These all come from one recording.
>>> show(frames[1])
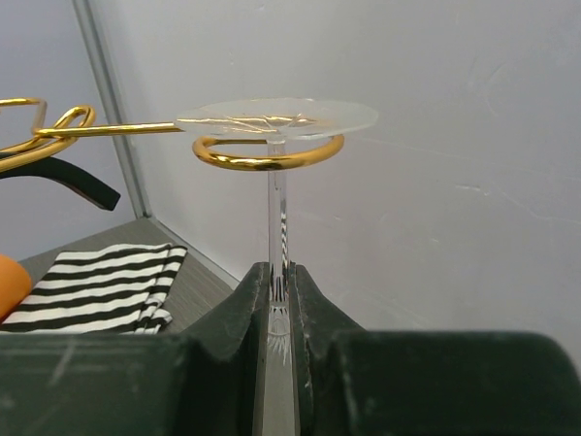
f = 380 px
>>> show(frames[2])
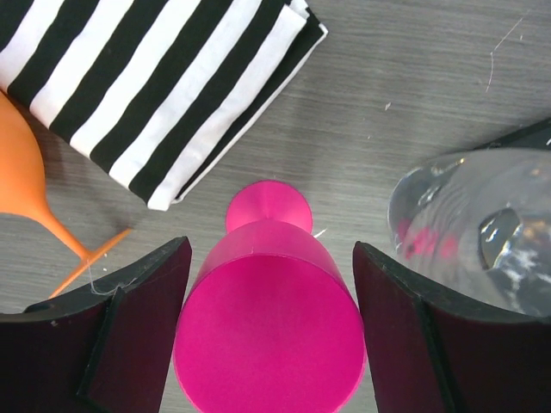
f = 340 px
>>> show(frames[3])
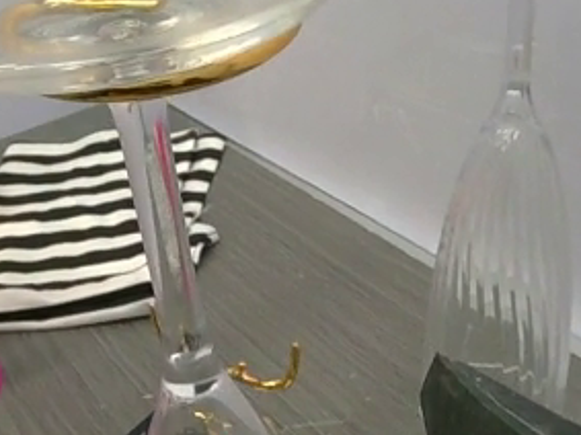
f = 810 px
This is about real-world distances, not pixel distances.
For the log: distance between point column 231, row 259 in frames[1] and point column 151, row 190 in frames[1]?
0.29 m
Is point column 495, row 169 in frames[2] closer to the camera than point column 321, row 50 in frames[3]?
yes
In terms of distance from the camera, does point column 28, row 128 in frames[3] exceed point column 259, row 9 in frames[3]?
yes
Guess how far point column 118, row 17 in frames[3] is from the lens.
0.12 m
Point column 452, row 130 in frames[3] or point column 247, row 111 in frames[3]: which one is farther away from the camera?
point column 247, row 111 in frames[3]
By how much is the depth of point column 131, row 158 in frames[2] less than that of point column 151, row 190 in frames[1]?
0.49 m
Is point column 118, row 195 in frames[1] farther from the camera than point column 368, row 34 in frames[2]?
no
